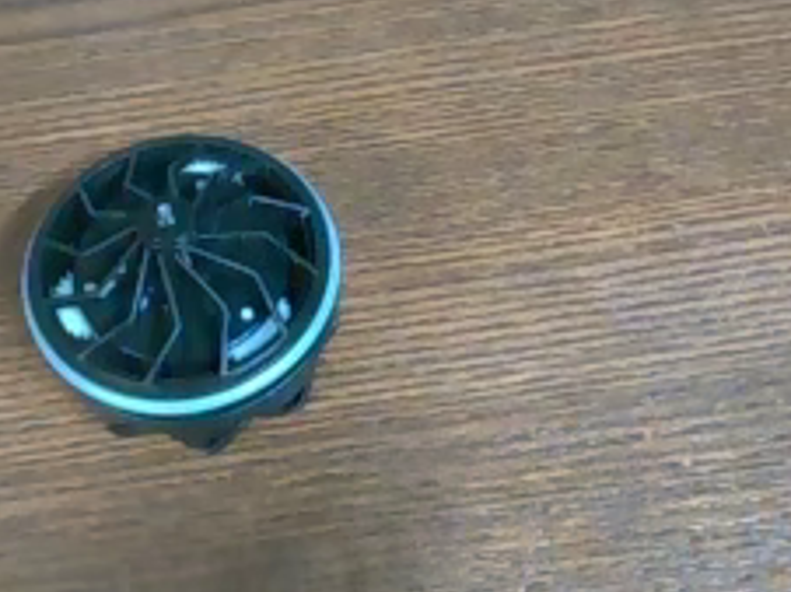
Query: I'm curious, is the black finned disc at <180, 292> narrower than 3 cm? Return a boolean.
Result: false
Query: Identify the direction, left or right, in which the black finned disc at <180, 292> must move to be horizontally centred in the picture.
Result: right
